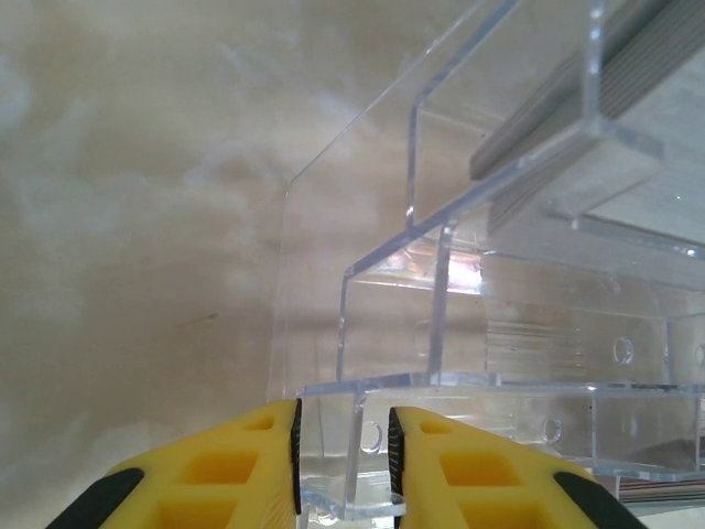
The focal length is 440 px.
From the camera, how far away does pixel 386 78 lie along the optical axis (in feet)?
0.48

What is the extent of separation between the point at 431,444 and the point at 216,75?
0.11 meters

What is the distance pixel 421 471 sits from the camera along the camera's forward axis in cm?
6.3

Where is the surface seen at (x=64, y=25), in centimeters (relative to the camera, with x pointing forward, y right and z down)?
(10.8, -7.1, -6.1)

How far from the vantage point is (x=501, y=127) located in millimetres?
162

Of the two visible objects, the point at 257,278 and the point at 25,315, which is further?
the point at 257,278

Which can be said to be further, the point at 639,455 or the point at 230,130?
the point at 639,455

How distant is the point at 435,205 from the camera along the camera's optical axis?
0.15 m

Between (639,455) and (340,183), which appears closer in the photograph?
(340,183)

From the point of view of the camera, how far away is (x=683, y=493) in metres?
0.18

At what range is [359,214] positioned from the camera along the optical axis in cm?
13.7

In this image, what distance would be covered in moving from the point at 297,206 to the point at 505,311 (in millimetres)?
83

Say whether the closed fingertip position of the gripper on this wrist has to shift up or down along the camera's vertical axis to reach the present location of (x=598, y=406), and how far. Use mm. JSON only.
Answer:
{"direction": "down", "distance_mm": 20}

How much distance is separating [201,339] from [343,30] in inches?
4.24

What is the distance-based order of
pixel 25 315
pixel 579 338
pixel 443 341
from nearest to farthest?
pixel 25 315
pixel 443 341
pixel 579 338

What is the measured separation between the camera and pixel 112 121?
11.0cm

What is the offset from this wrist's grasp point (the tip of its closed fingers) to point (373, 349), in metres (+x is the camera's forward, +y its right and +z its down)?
(0.040, 0.008, -0.009)

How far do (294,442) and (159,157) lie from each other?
0.08m

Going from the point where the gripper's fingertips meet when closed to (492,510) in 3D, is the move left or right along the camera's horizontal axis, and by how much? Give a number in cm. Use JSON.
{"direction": "right", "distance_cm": 1.9}

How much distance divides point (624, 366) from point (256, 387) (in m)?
0.15

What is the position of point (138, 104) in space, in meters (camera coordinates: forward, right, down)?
(0.113, -0.055, -0.043)

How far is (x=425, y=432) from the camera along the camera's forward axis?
0.259 feet

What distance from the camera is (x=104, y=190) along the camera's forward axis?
108mm

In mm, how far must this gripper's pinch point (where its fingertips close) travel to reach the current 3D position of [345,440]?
35

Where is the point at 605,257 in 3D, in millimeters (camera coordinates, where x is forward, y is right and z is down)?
(178, 107, -5)

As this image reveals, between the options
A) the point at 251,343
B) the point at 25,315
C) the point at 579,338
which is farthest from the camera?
the point at 579,338

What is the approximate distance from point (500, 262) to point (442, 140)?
48 mm
